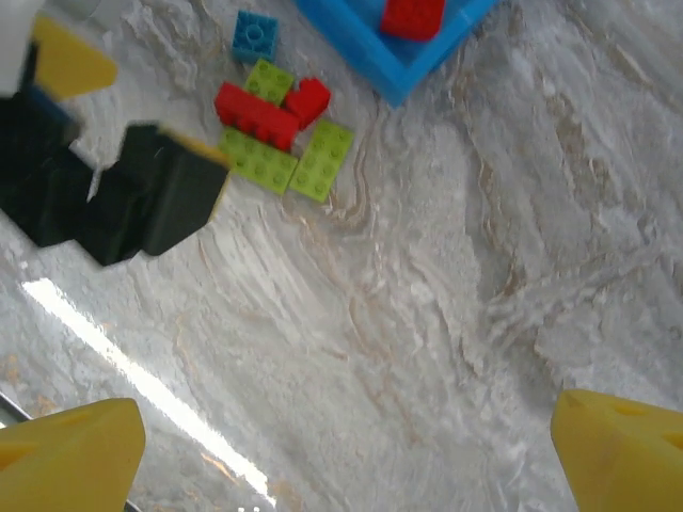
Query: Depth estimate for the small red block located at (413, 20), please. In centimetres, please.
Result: 34.0 centimetres
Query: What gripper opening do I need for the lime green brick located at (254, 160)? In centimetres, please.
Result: 3.0 centimetres
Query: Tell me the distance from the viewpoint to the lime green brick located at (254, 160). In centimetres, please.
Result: 33.6 centimetres
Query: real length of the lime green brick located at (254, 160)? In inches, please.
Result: 2.5 inches
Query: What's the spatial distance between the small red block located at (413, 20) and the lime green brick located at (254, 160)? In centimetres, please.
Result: 17.4 centimetres
